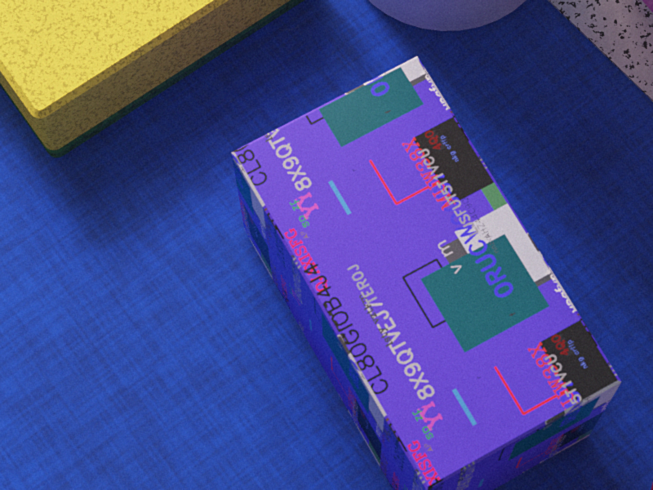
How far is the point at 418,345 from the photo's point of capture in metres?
0.503

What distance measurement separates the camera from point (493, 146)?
0.599 m

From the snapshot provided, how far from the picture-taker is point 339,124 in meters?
0.525

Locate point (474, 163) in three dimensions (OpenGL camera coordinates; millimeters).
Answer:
(44, 24, -520)

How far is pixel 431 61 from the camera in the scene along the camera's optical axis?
24.00 inches

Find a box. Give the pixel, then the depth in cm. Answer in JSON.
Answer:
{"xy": [420, 288], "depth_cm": 50.8}

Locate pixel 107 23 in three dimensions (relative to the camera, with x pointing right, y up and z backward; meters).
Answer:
(-0.071, 0.072, -0.574)

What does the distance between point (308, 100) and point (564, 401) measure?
161 millimetres

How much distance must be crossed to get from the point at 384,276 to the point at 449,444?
2.06 inches

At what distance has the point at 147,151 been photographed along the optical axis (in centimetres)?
60.0

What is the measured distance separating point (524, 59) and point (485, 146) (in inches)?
1.39

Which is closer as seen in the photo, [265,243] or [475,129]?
[265,243]

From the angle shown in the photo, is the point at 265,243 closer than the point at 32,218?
Yes

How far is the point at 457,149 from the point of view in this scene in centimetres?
52.2

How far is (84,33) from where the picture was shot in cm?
57.3

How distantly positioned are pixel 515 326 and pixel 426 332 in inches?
1.00

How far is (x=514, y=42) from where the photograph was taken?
0.612m

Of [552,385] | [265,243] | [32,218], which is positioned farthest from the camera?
[32,218]
